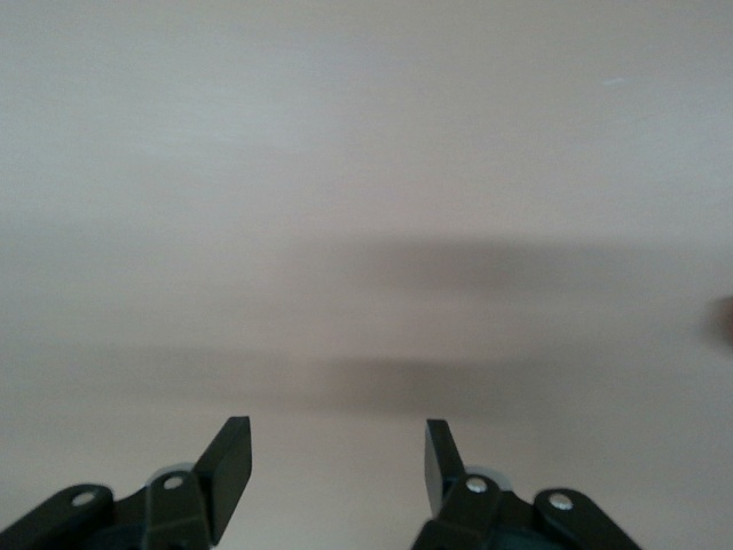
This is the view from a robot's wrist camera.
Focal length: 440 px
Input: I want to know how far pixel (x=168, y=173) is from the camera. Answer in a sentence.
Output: The camera is 0.252 meters from pixel (x=168, y=173).
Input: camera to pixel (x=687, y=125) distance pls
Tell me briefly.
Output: 0.238 meters.
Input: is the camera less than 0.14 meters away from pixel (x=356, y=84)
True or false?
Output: False
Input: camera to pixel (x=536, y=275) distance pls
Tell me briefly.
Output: 0.257 meters from the camera.
